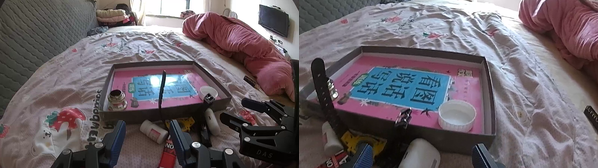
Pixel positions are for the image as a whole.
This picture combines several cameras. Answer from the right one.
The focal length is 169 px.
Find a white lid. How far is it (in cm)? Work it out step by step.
Position in the image: (457, 118)
Edge pixels: (438, 113), (475, 117)
Apparent size = √((475 - 438)² + (117 - 113)²) = 37 px
True size ≈ 4.9 cm
Depth = focal length · true size / apparent size = 169 · 4.9 / 37 = 22.4 cm
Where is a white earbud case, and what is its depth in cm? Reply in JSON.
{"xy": [418, 166], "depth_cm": 16.0}
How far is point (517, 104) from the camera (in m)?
0.263
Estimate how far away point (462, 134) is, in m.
0.173
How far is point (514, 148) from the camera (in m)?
0.184
